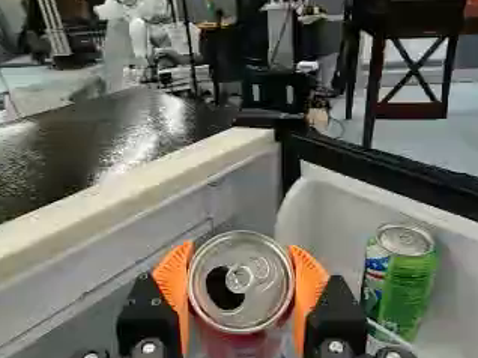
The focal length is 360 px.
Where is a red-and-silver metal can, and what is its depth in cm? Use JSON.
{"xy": [239, 274], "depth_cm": 18.5}
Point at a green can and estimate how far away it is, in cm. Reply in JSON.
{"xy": [400, 251], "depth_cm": 32.2}
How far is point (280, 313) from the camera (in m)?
0.173
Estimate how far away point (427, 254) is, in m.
0.317
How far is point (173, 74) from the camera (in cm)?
239.0
